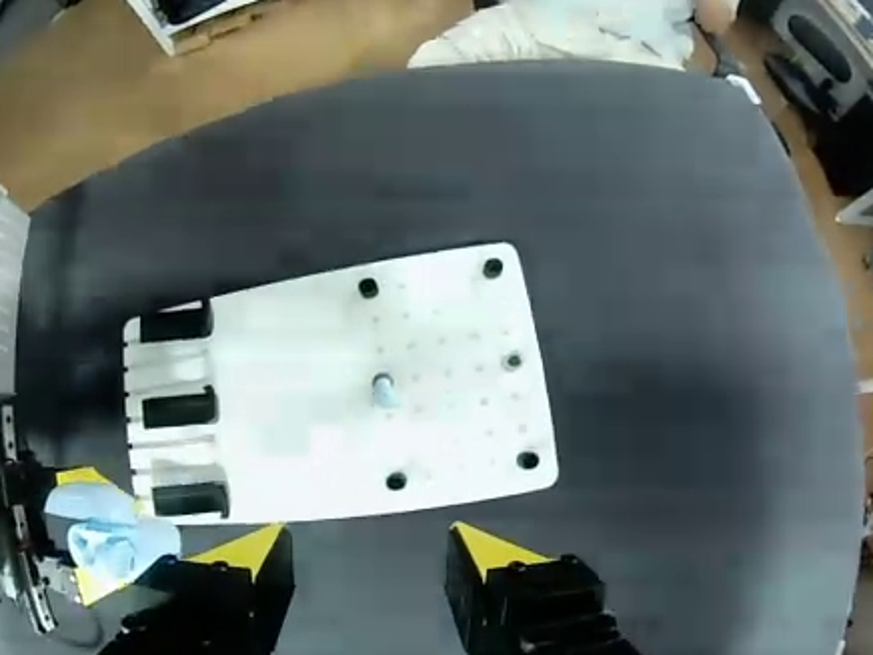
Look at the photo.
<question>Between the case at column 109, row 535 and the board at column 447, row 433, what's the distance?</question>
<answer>Best guess: 19.3 centimeters.</answer>
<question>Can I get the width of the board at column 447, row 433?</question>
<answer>15.9 centimeters wide.</answer>
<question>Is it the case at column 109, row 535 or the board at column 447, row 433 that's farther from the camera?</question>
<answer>The board, it's more distant.</answer>
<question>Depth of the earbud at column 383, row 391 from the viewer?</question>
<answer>I'd estimate 25.5 centimeters.</answer>
